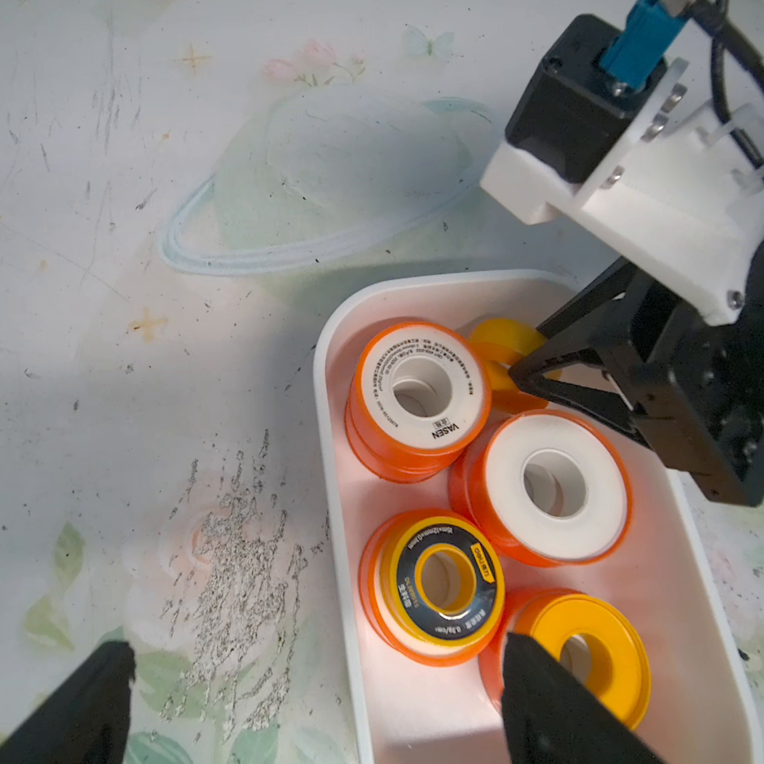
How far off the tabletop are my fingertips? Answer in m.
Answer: 0.171 m
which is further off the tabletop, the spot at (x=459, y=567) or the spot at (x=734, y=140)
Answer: the spot at (x=734, y=140)
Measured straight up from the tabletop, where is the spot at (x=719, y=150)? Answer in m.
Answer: 0.166 m
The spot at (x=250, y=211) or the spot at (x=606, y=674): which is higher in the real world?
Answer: the spot at (x=606, y=674)
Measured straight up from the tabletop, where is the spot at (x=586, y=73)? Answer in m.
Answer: 0.177 m
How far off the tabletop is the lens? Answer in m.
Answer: 0.277 m
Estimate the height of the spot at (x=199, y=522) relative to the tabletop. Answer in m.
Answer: 0.000 m
